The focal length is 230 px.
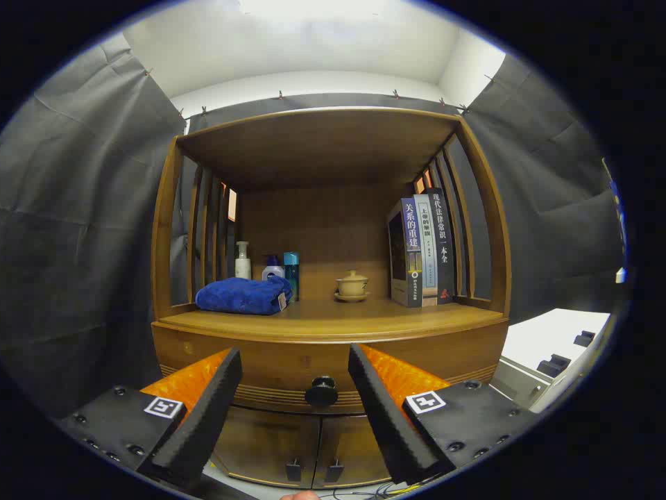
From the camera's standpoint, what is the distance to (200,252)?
44.0 cm

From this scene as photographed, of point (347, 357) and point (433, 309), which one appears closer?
point (347, 357)

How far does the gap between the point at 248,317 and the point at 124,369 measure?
29.13 inches

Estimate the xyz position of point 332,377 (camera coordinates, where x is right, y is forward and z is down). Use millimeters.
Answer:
(6, 233, 174)

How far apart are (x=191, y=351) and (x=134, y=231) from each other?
751 mm

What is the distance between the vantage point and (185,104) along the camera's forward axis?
91.7 centimetres

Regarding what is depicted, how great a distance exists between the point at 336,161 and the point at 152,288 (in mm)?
493

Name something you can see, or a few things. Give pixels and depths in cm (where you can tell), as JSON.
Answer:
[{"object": "saucer", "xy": [352, 298], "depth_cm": 51.2}, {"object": "wooden countertop", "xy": [330, 321], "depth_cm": 32.6}, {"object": "round black knob", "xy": [321, 392], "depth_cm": 19.6}, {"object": "folded blue towel", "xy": [243, 294], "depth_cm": 37.8}, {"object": "white table", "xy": [546, 340]}]

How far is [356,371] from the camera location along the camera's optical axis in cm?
12.5

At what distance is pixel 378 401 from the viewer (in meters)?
0.08

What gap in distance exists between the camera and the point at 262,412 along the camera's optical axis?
0.22 meters

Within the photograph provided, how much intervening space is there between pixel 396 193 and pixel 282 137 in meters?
0.41

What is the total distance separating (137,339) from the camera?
1.904ft

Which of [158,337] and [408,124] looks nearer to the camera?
[158,337]

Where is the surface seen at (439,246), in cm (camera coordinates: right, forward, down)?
(22.3, 43.7, -0.9)

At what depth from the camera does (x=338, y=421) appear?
0.705 feet

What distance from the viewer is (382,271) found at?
63.7 centimetres

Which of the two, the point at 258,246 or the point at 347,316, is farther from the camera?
the point at 258,246
